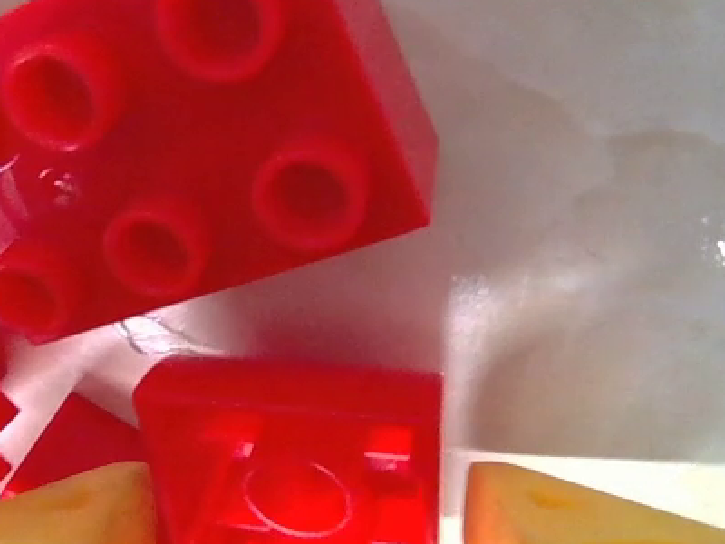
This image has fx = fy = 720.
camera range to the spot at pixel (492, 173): 8.0 centimetres
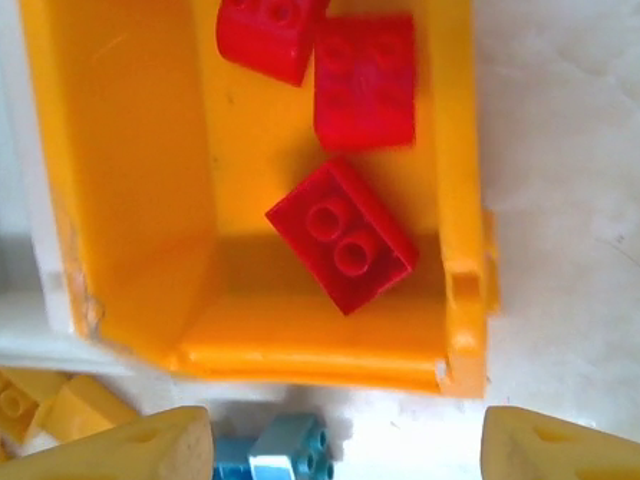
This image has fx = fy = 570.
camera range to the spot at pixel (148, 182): 19.8 centimetres
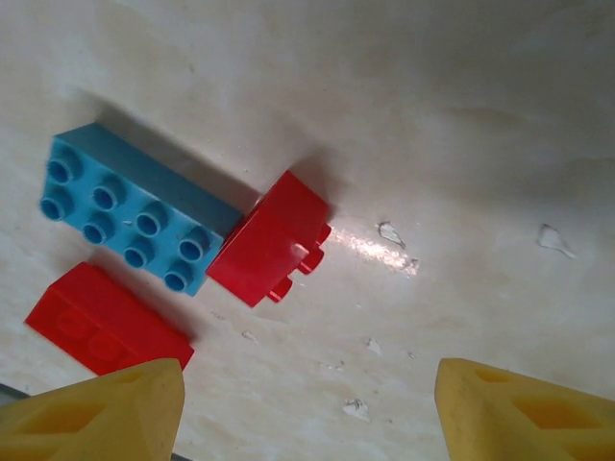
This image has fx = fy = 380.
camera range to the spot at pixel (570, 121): 10.5 centimetres
